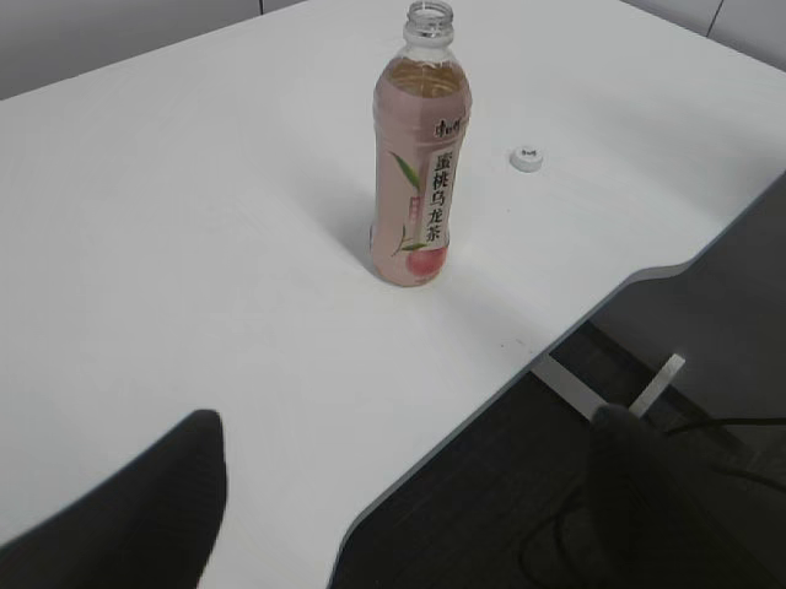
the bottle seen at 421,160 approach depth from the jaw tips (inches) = 10.9
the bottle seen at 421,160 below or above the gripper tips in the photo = above
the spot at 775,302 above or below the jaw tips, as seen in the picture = above
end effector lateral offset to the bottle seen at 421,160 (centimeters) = right 1.3
